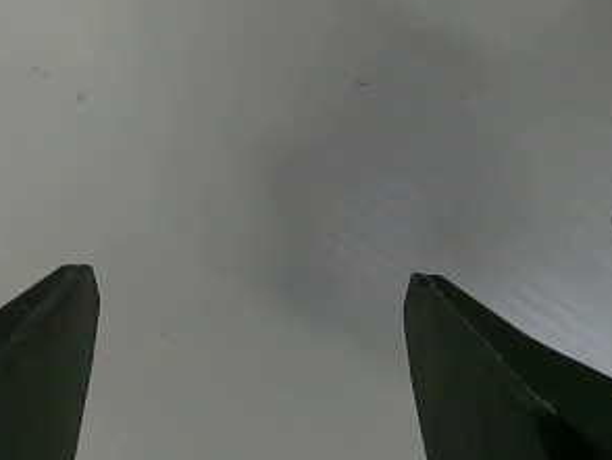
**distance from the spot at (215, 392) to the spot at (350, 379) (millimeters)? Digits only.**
48

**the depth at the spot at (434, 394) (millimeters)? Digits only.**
130

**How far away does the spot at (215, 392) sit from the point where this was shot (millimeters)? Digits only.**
272

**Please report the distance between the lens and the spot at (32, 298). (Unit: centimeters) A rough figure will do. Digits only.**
13

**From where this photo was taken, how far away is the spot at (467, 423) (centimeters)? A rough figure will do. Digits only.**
11

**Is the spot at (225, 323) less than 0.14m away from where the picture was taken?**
nope

